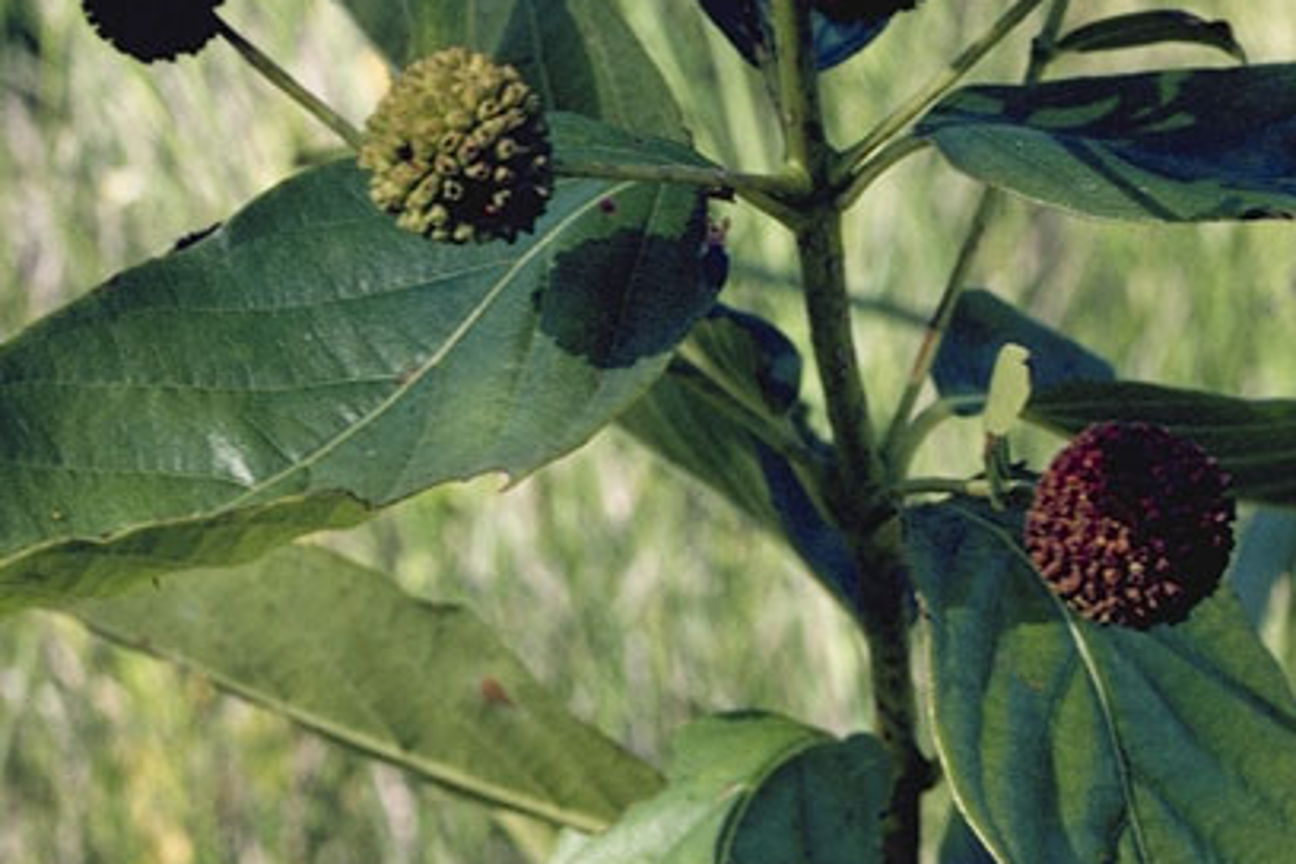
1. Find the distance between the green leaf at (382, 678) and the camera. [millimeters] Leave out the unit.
358
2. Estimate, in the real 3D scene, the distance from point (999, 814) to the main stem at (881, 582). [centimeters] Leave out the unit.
5.0
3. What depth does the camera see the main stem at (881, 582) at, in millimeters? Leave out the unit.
330
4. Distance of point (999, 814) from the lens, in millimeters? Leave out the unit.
283
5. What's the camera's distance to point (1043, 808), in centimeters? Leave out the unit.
29.2
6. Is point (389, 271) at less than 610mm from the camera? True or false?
True
